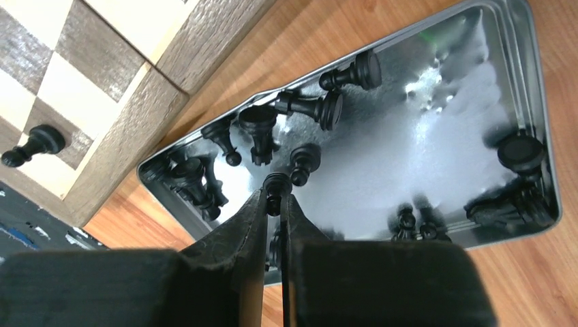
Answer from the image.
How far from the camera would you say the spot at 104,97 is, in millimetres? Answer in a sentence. The distance from the camera to the spot at 104,97 is 128 millimetres.
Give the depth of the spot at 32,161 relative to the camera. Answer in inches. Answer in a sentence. The camera is separated from the spot at 32,161 by 6 inches.
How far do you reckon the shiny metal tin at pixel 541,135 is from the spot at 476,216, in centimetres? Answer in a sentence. The shiny metal tin at pixel 541,135 and the spot at 476,216 sit about 5 centimetres from each other.
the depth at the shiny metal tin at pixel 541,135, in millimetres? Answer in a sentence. The camera is separated from the shiny metal tin at pixel 541,135 by 116 millimetres.
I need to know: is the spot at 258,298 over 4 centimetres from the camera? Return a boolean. true
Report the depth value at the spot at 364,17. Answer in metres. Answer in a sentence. The distance from the camera to the spot at 364,17 is 0.11 metres.
